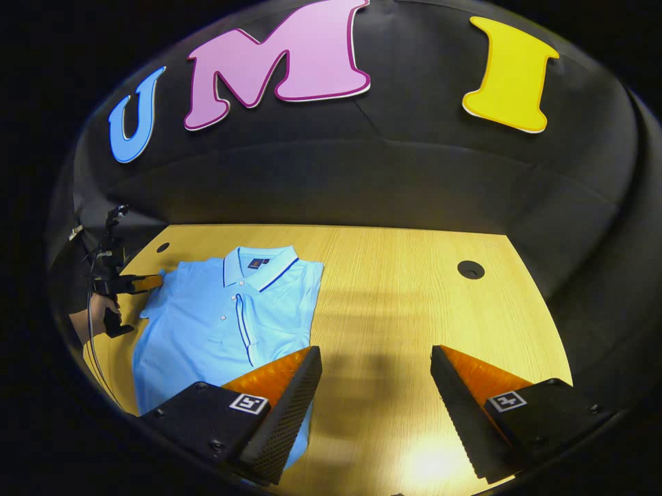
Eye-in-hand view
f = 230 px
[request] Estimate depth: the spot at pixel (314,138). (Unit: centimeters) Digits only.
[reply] 34.3
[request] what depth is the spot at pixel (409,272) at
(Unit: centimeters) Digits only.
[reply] 38.5
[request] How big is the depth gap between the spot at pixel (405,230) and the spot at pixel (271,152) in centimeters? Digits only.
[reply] 12.1
